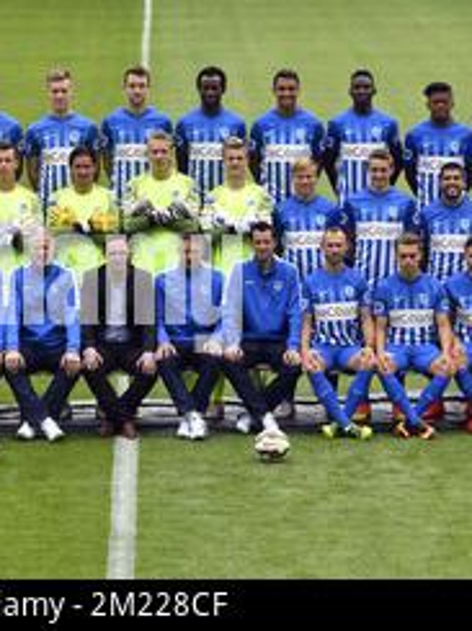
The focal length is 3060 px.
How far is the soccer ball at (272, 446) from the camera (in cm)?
2095.3
